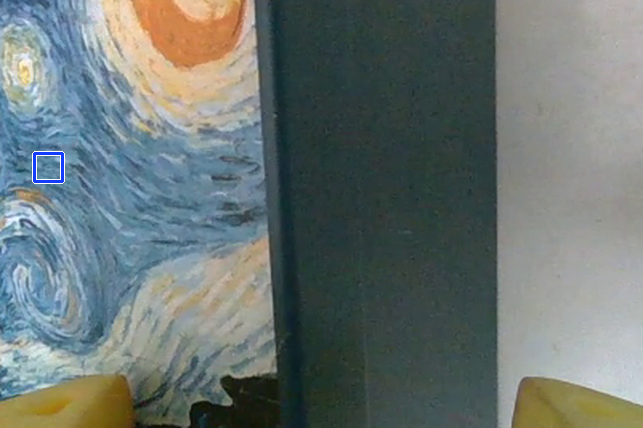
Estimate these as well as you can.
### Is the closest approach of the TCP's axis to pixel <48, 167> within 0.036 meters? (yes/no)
no

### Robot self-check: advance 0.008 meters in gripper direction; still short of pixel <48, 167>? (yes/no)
yes

